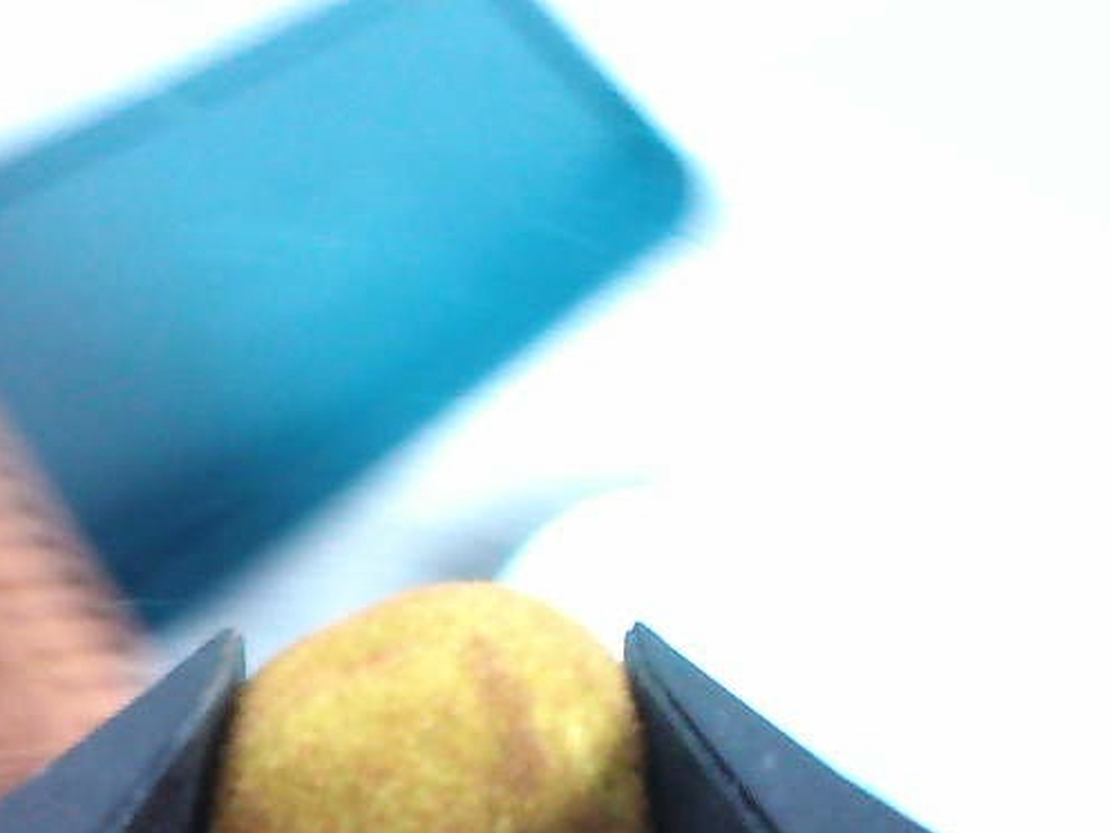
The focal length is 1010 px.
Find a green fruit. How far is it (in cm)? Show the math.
Pixel: (432, 773)
Edge pixels: (222, 766), (640, 766)
Apparent span = 640 - 222 = 418 px
Real span ~ 4.2 cm
Distance = focal length * real span / apparent span = 1010 * 4.2 / 418 = 10.1 cm
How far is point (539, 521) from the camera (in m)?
0.325
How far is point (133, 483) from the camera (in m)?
0.302
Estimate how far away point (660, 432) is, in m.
0.345
